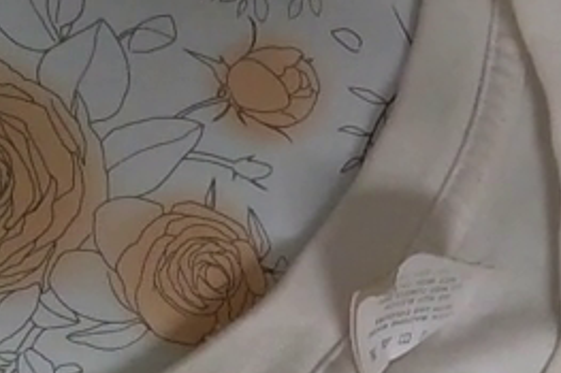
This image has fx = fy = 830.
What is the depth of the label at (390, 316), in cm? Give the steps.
True size ≈ 2.9 cm
Edge pixels: (352, 348), (457, 260)
Apparent size = √((457 - 352)² + (348 - 260)²) = 137 px
Distance = focal length · true size / apparent size = 830 · 2.9 / 137 = 17.6 cm
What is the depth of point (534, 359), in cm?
19.3
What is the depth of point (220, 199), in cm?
15.7
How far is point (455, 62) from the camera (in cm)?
18.2
